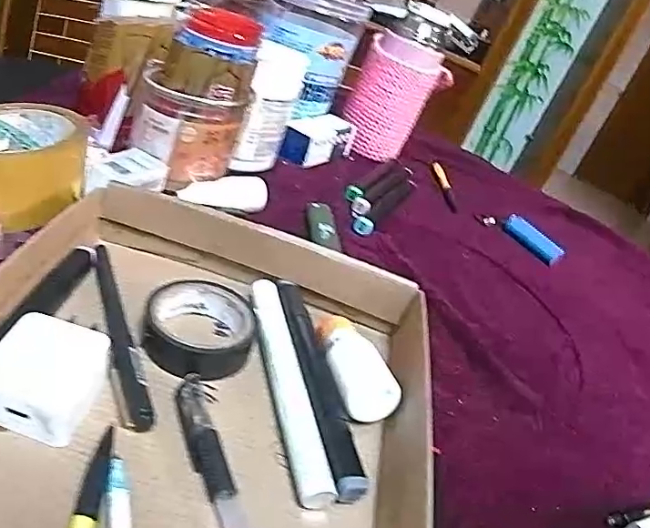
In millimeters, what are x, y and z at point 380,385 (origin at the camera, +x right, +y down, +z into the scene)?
(26, 57, 258)

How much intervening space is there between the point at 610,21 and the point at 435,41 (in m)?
0.97

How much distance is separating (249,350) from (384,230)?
238 mm

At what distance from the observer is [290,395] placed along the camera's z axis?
25.1cm

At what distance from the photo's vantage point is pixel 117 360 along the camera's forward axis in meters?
0.24

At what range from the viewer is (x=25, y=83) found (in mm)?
1092

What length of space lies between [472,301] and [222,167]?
21.6 centimetres

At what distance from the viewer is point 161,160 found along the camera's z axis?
0.38 m

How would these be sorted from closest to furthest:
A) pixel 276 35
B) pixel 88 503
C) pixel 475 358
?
1. pixel 88 503
2. pixel 475 358
3. pixel 276 35

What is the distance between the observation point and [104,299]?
277 millimetres

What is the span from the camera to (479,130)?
148.0 centimetres

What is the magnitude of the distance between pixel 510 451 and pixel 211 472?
18.2 centimetres

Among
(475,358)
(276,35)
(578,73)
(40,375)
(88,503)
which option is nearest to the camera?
(88,503)

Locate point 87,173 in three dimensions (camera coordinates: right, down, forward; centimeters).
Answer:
(-15.5, -6.7, 34.6)

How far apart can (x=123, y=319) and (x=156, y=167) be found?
139 millimetres

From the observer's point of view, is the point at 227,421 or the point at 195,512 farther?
the point at 227,421

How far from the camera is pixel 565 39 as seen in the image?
131.7cm

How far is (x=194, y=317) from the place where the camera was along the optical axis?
0.29 metres

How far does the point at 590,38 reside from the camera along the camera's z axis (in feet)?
4.21

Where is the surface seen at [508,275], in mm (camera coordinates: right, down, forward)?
(171, 6, 509)

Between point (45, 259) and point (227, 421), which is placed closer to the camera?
point (227, 421)

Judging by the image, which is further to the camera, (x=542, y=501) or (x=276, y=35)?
(x=276, y=35)

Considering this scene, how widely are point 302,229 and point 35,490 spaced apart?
0.927 feet
